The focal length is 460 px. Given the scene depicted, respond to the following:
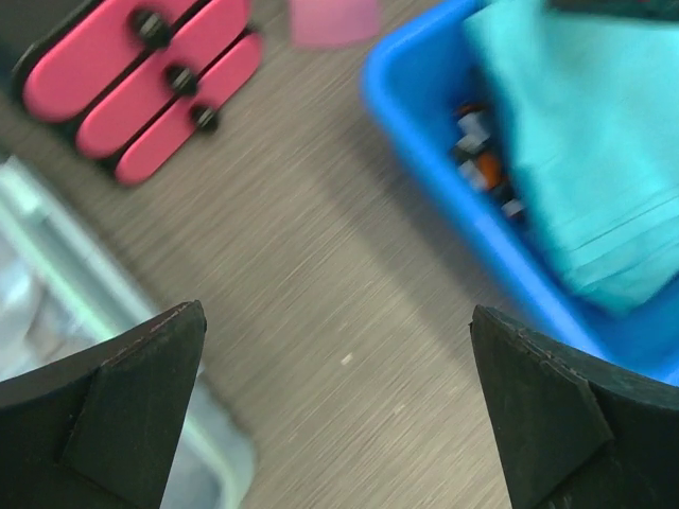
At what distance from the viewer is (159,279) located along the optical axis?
427 millimetres

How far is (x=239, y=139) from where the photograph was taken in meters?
0.456

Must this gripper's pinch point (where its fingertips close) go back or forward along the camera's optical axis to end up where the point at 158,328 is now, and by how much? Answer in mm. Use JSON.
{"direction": "back", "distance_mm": 33}

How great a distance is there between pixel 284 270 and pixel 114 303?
5.95 inches

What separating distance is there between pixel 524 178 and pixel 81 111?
1.096 feet

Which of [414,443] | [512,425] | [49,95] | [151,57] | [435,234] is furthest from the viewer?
[435,234]

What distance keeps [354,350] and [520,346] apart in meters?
0.312

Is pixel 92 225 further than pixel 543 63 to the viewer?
Yes

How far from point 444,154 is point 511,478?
0.369 m

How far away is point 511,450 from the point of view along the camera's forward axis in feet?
0.373

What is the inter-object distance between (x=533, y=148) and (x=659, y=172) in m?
0.110

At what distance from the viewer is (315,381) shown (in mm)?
406

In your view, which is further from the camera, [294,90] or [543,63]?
[294,90]

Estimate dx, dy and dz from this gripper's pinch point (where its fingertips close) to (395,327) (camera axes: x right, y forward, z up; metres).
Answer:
(0.052, 0.267, -0.047)

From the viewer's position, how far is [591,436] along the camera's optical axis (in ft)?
0.252

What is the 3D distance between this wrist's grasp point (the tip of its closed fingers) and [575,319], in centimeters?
21.1

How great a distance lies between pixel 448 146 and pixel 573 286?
17.6 centimetres

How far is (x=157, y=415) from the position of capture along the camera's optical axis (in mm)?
112

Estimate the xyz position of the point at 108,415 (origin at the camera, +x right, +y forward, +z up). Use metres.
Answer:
(-0.045, 0.090, -0.032)

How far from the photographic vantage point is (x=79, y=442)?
0.080m

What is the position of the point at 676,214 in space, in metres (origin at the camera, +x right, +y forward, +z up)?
(0.274, 0.366, 0.032)

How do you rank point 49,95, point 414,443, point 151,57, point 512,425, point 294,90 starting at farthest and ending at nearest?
point 294,90, point 414,443, point 151,57, point 49,95, point 512,425

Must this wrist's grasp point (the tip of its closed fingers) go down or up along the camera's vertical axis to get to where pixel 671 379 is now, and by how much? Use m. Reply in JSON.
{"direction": "down", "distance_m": 0.060}

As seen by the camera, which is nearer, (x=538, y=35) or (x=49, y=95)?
(x=49, y=95)

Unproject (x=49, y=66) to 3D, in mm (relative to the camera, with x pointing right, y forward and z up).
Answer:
(-178, 281, 116)

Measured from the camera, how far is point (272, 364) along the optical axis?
1.344 ft

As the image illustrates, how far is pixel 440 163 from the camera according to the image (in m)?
0.319
